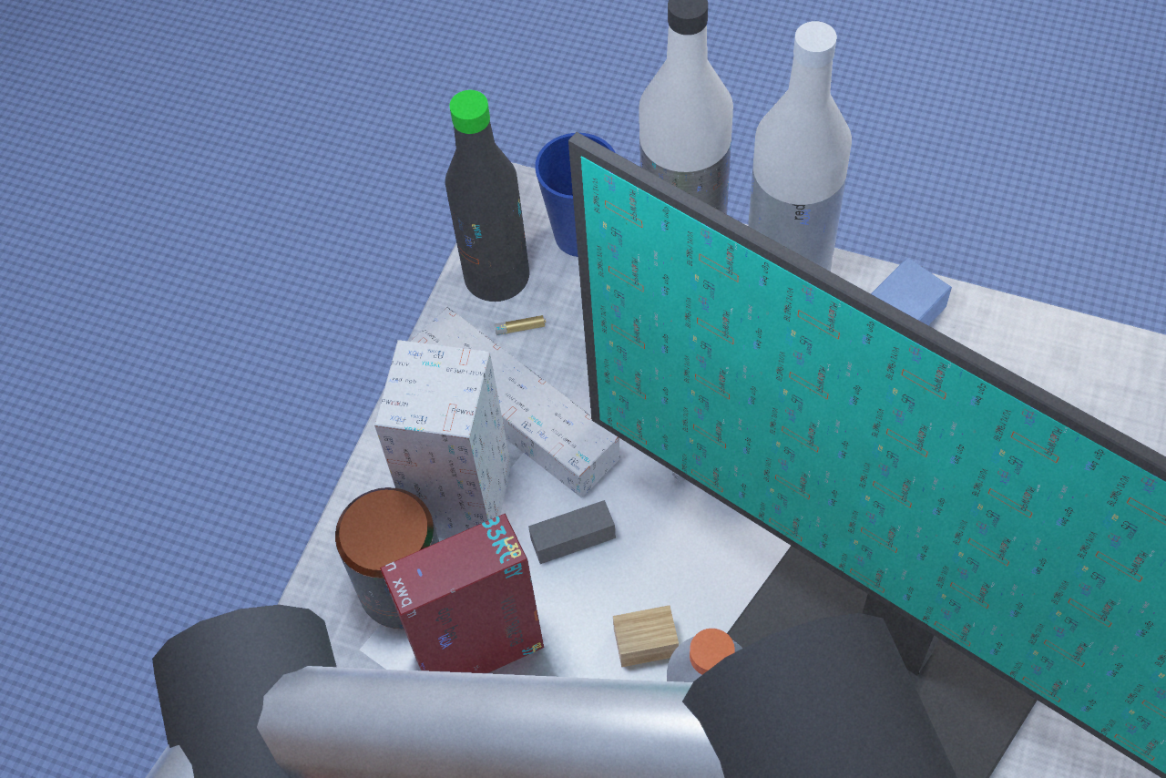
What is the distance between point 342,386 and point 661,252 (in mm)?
1386

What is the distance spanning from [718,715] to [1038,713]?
60.2cm

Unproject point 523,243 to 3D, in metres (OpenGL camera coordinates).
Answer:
(-0.052, 0.126, -1.335)

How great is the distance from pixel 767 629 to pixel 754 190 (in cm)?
35.5

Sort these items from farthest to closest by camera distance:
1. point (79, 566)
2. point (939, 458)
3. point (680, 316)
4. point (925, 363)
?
point (79, 566)
point (680, 316)
point (939, 458)
point (925, 363)

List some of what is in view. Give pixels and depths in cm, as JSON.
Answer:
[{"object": "bottle", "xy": [802, 155], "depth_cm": 118.6}]

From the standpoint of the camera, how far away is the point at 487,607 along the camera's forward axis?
1.09 metres

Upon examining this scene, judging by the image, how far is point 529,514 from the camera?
49.84 inches

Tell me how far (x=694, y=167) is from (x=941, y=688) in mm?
453

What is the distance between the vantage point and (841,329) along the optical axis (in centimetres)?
85.3

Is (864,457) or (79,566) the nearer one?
(864,457)

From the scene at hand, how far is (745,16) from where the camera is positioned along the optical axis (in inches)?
101.27

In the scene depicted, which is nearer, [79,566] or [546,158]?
[546,158]

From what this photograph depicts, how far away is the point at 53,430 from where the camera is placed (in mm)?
2226

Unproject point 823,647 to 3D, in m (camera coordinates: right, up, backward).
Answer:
(0.100, -0.107, -0.636)

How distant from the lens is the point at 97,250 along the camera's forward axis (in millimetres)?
2387

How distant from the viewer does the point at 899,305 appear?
4.307ft

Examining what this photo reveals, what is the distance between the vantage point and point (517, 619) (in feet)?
3.73
